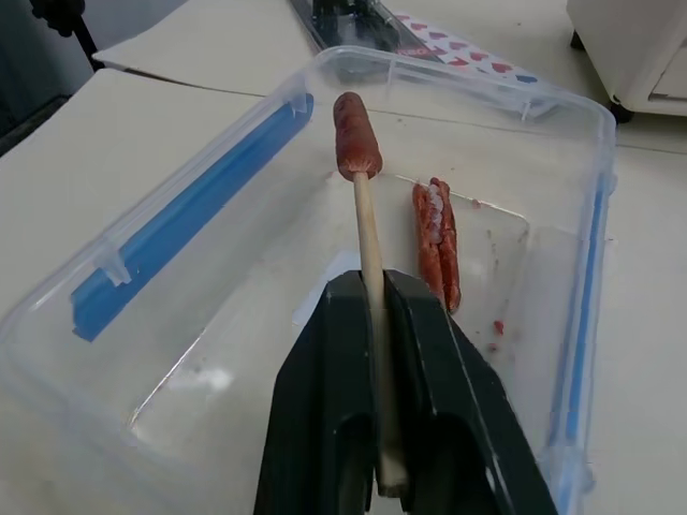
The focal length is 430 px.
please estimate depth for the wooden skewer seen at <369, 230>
111 millimeters
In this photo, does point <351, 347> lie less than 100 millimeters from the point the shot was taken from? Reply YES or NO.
YES
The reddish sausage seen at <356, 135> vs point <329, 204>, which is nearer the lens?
the reddish sausage seen at <356, 135>
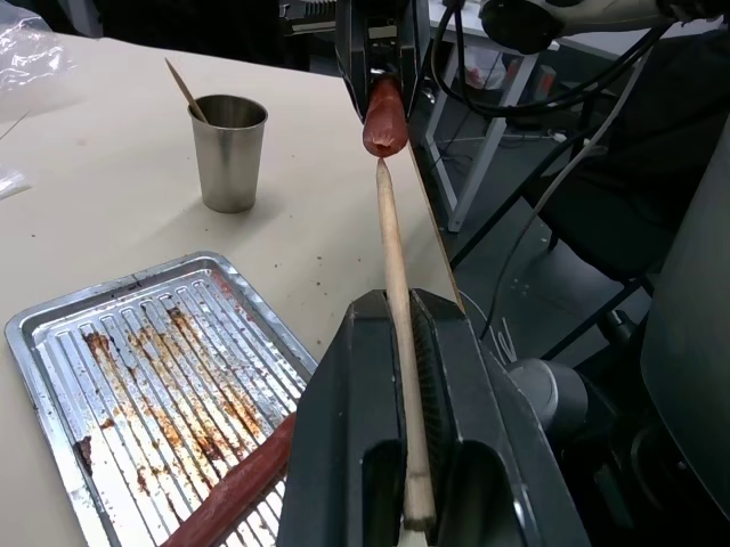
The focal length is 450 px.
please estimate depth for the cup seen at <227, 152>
363 millimeters
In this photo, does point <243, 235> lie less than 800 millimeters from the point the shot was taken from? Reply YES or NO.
YES
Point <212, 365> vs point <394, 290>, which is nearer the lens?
point <394, 290>
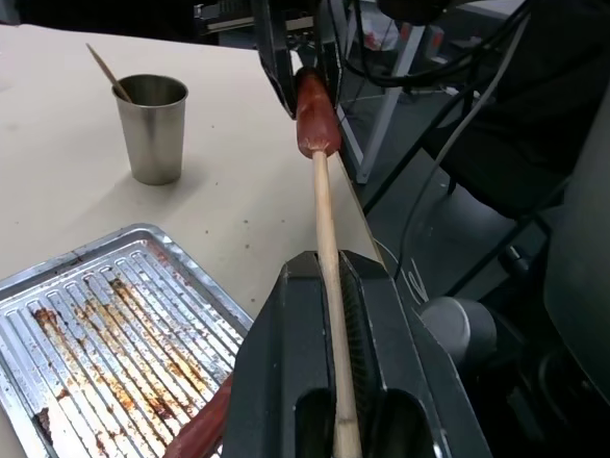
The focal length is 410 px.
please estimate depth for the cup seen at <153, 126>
351 millimeters
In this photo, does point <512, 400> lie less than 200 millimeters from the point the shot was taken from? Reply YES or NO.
NO
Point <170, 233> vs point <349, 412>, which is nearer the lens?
point <349, 412>
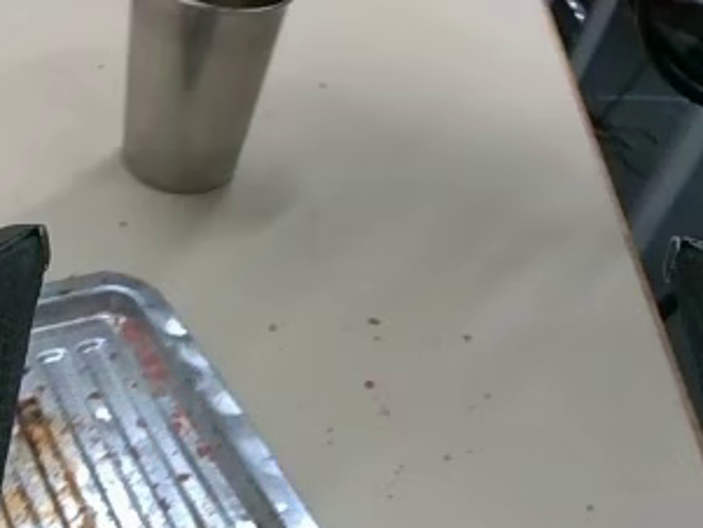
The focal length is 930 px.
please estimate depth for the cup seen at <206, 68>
330 millimeters
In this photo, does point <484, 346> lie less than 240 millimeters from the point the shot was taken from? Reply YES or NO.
NO
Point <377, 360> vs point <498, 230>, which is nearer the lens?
point <377, 360>
